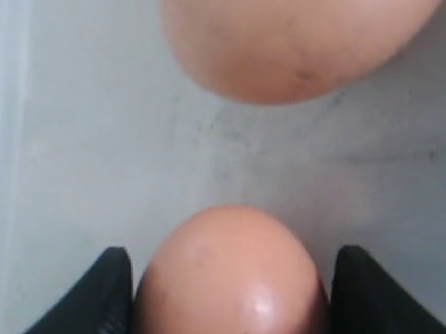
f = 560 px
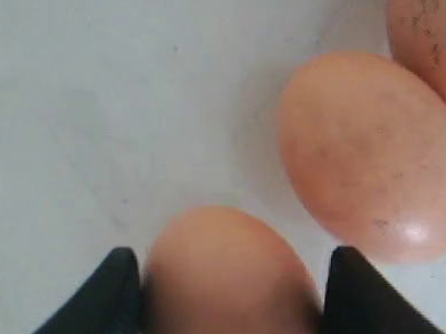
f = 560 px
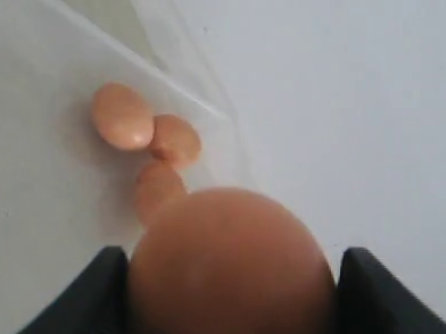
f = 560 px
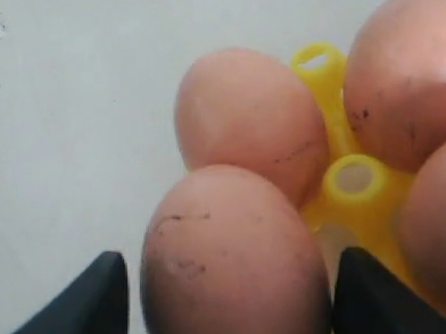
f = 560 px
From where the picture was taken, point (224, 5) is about 27.8 centimeters away.
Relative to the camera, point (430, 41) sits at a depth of 13.5 centimeters.
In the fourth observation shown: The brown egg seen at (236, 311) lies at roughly 10.4 centimeters from the camera.
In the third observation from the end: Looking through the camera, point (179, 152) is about 15.6 centimeters away.
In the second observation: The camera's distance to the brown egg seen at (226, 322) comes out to 9.5 centimeters.
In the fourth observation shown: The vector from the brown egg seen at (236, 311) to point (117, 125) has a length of 16.8 centimeters.
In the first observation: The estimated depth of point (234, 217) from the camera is 10.9 centimeters.
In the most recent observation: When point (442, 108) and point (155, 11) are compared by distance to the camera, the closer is point (442, 108).
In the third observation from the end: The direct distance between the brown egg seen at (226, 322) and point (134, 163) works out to 6.9 centimeters.
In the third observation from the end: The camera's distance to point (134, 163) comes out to 15.3 centimeters.
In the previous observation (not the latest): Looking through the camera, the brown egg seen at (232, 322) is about 9.8 centimeters away.
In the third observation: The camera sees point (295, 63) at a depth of 47.0 centimeters.
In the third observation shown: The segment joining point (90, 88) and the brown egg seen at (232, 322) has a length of 40.3 centimeters.
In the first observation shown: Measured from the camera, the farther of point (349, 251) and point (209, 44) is point (349, 251).
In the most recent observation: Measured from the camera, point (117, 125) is 25.7 centimeters away.
